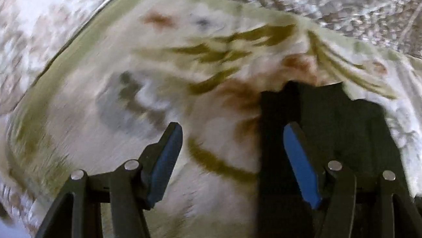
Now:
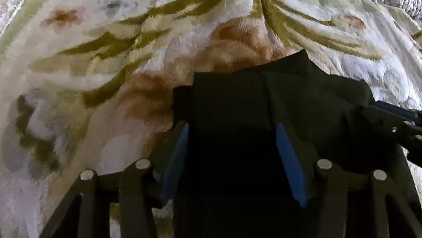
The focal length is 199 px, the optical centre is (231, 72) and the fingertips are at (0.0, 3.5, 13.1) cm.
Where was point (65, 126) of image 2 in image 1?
[175, 104]
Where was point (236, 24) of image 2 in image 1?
[297, 58]
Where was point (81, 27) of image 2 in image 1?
[178, 32]
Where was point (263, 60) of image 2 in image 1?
[314, 85]
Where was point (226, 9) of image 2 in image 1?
[290, 45]
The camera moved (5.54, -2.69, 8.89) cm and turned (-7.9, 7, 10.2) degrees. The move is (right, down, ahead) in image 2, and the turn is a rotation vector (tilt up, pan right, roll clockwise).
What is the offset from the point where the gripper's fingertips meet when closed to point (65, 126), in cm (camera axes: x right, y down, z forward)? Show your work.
In image 1: (175, 104)
Lens distortion: too large to triangulate
Estimated depth ~ 12.0 cm
Right of the camera ~ -14.0 cm
Down from the camera ~ 4.5 cm
Offset = (right, down, depth) - fingertips = (-14.0, 4.5, 12.0) - (0.0, 3.5, 13.1) = (-14.0, 1.0, -1.1) cm
Between the fingers? no
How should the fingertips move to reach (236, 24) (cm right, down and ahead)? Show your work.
In image 1: (297, 58)
Lens distortion: too large to triangulate
Estimated depth ~ 23.6 cm
Right of the camera = (x - centre x) * depth / focal length = (236 - 231) * 23.6 / 199 = 0.6 cm
Down from the camera = (y - centre y) * depth / focal length = (24 - 72) * 23.6 / 199 = -5.7 cm
Offset = (right, down, depth) - fingertips = (0.6, -5.7, 23.6) - (0.0, 3.5, 13.1) = (0.6, -9.2, 10.5) cm
Between the fingers? no
